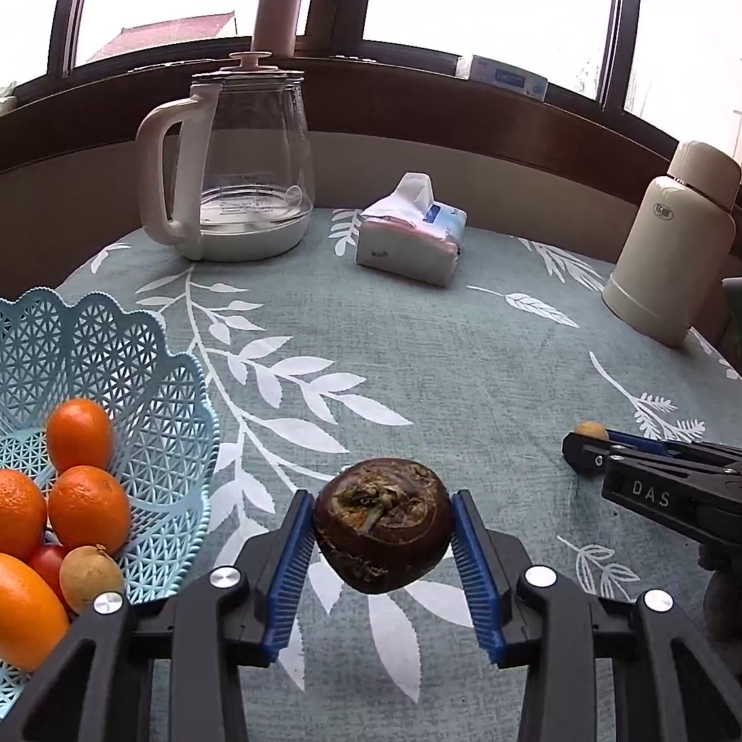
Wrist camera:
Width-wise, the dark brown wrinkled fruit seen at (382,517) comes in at 4.0cm.
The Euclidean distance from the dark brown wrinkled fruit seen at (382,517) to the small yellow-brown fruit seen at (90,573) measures 10.4cm.
